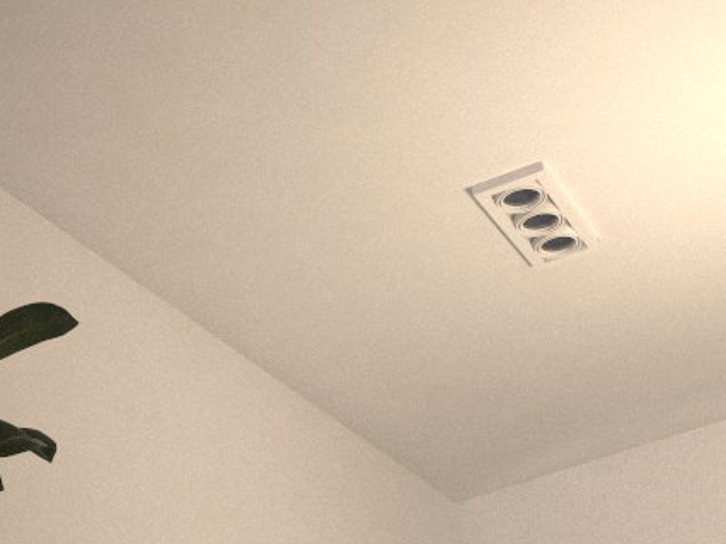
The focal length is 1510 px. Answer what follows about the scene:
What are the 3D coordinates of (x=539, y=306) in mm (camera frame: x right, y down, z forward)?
(686, 132, 5829)

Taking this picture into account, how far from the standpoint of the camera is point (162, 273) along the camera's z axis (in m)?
5.22

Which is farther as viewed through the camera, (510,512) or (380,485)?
(510,512)

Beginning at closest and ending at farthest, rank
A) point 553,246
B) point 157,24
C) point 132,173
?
point 157,24 → point 132,173 → point 553,246

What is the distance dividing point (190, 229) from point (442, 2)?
1.30 m

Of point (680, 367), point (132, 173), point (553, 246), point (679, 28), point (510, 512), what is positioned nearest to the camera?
point (679, 28)

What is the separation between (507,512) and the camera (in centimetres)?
747

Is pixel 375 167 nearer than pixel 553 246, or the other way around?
pixel 375 167

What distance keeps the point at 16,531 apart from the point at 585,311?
258 cm

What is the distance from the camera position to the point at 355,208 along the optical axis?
16.5ft

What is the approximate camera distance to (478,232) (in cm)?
527

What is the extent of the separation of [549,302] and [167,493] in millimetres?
1703

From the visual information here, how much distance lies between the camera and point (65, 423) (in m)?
4.55

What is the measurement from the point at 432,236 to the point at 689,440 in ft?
8.34

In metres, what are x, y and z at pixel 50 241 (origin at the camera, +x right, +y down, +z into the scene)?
(-0.97, -0.10, 4.81)

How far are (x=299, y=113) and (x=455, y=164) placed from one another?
2.03 ft

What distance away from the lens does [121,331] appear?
5.04m

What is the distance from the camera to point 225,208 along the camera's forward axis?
4.92m

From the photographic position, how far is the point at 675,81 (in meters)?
4.62

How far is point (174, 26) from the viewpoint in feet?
13.4

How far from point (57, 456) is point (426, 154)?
4.75 feet

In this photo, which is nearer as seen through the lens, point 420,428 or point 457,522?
point 420,428

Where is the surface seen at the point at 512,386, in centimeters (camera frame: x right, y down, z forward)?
(64, 49, 645)
